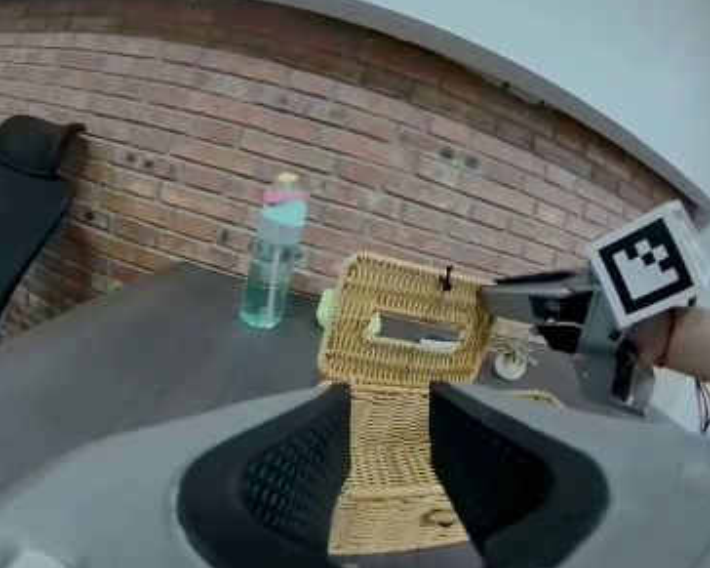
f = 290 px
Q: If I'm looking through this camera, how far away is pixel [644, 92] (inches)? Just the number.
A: 18.8
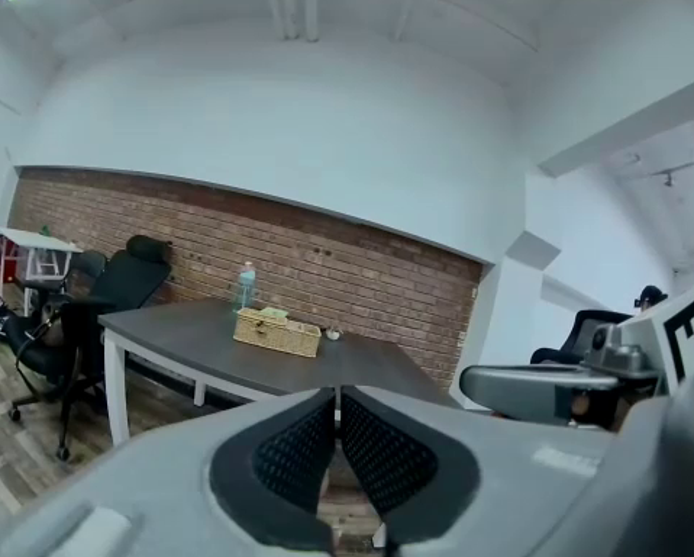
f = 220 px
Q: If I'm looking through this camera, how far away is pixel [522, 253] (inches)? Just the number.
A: 48.3
